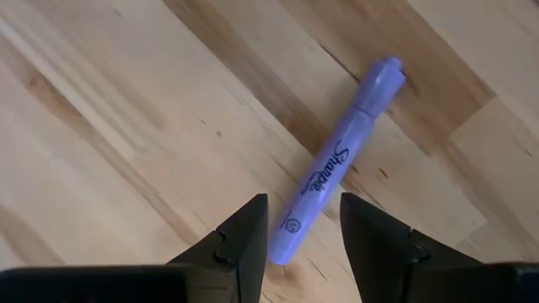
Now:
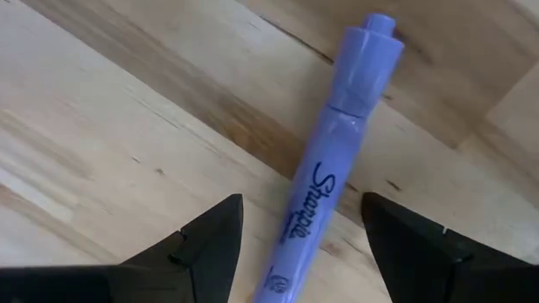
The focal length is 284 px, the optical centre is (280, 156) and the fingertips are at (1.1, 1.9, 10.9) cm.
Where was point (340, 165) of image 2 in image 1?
[353, 145]
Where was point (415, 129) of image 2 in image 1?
[404, 136]
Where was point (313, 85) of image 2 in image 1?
[343, 94]
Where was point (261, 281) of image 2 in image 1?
[280, 222]
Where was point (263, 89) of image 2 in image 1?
[310, 90]
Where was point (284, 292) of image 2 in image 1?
[295, 232]
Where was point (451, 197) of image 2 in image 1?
[420, 188]
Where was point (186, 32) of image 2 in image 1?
[267, 43]
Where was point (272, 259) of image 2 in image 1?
[292, 206]
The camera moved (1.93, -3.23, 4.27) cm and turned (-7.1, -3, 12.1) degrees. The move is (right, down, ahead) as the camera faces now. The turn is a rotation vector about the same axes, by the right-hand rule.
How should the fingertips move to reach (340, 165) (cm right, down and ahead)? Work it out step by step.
Match in image 1: (353, 145)
Lens distortion: small
With the camera's turn undone = (353, 145) rotated by (7.1, 3, -12.1) degrees = (362, 92)
Shift in y = 92 − 165 = -73 px
Pixels from centre = 92 − 156 = -64 px
Depth = (focal length × move down − pixels from centre × move ahead) ÷ shift = (284 × (-3.23) − (-64) × 4.27) ÷ (-73) = (-917.32 − (-273.28)) ÷ (-73) = -644.04 ÷ (-73) = 8.8 cm
Right of the camera = (x − centre x) × depth ÷ focal length = (340 − 280) × 8.8 ÷ 284 = 1.9 cm
Down from the camera = (y − centre y) × depth ÷ focal length = (165 − 156) × 8.8 ÷ 284 = 0.3 cm
Offset = (right, down, depth) − fingertips = (1.9, 0.3, 8.8) − (1.1, 1.9, 10.9) = (0.8, -1.6, -2.1) cm
Would the fingertips close on that exact spot? no
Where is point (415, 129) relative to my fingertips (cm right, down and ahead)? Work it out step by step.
Match in image 1: (404, 136)
Lens distortion: small
With the camera's turn undone = (404, 136) rotated by (7.1, 3, -12.1) degrees = (414, 71)
Shift in y = 71 − 129 = -58 px
Pixels from centre = 71 − 156 = -85 px
Depth = (focal length × move down − pixels from centre × move ahead) ÷ shift = (284 × (-3.23) − (-85) × 4.27) ÷ (-58) = (-917.32 − (-362.95)) ÷ (-58) = -554.37 ÷ (-58) = 9.6 cm
Right of the camera = (x − centre x) × depth ÷ focal length = (415 − 280) × 9.6 ÷ 284 = 4.6 cm
Down from the camera = (y − centre y) × depth ÷ focal length = (129 − 156) × 9.6 ÷ 284 = -0.9 cm
Offset = (right, down, depth) − fingertips = (4.6, -0.9, 9.6) − (1.1, 1.9, 10.9) = (3.5, -2.8, -1.3) cm
Would the fingertips close on that exact spot? no
